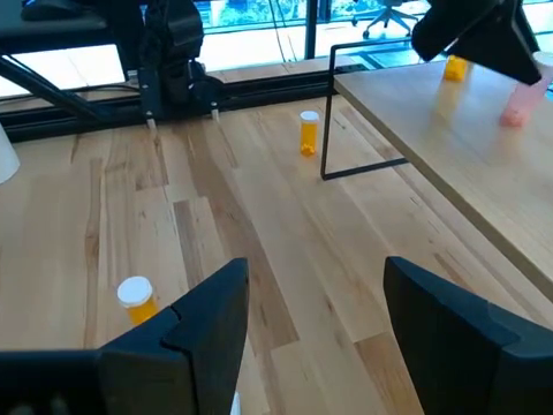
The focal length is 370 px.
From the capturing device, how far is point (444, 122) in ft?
1.125

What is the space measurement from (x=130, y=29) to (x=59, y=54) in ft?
0.615

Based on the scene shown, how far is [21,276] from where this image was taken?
1.291 ft

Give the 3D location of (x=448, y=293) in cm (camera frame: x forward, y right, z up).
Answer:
(7.9, 3.7, -1.8)

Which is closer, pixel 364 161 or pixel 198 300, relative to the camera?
pixel 198 300

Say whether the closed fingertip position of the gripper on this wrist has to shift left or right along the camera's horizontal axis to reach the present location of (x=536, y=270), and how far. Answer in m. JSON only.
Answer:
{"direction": "right", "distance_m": 0.141}

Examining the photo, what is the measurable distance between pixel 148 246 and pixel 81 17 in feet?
2.238

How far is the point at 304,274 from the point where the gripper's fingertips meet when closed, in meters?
0.290

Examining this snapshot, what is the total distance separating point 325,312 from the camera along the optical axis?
0.358m

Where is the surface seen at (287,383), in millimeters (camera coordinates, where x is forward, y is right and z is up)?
(309, 9, -146)

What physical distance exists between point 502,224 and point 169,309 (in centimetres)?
24.1

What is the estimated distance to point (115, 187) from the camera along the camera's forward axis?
50.3cm

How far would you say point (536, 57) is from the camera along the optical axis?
30.0 centimetres

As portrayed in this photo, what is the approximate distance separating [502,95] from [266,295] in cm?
32.5

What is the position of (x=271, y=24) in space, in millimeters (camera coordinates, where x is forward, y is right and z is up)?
(3467, -46, 1700)

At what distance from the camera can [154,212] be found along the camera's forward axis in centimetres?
46.6

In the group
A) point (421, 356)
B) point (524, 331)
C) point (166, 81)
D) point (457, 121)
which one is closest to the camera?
point (524, 331)

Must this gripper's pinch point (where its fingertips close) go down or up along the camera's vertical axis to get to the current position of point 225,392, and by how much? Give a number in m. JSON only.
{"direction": "down", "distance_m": 0.021}

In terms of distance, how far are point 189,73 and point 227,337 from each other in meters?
0.606

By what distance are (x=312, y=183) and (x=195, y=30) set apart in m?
0.297

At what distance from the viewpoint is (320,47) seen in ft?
10.033

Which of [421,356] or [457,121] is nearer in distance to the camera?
[421,356]

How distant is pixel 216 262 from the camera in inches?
16.04

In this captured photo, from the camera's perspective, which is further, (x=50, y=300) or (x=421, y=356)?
(x=50, y=300)

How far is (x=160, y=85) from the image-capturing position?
2.021 ft

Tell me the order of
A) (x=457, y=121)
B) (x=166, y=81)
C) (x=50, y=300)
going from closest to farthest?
(x=457, y=121) → (x=50, y=300) → (x=166, y=81)

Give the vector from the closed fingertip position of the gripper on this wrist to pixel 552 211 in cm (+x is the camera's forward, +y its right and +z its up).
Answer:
(14.3, 17.9, 1.6)
